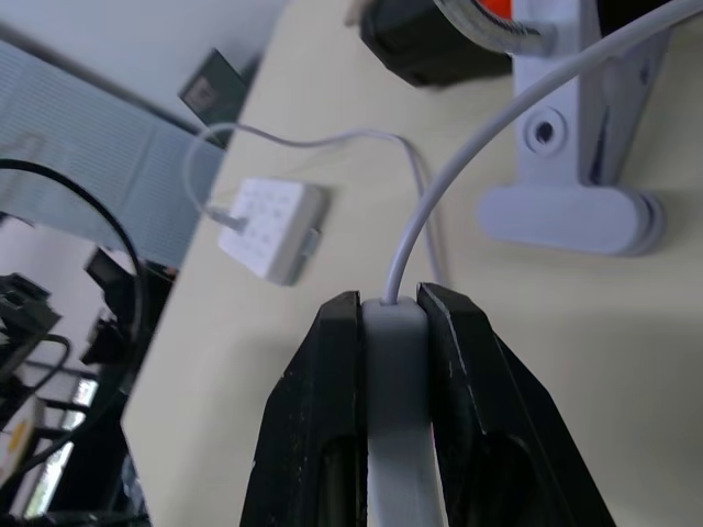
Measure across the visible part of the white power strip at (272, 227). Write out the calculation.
True size: about 8.2 cm
Edge pixels: (254, 273), (291, 182)
Size in the image = sqrt((291 - 254)^2 + (273 - 182)^2) = 98 px
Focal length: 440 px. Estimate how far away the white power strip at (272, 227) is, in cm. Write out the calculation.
Distance from the camera = focal length * true size / size in the image = 440 * 8.2 / 98 = 36.8 cm
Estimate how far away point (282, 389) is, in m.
0.071
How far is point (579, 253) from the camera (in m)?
0.174
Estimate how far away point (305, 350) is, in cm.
7.4
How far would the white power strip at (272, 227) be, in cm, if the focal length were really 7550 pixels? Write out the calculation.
Distance from the camera = focal length * true size / size in the image = 7550 * 8.2 / 98 = 631.7 cm
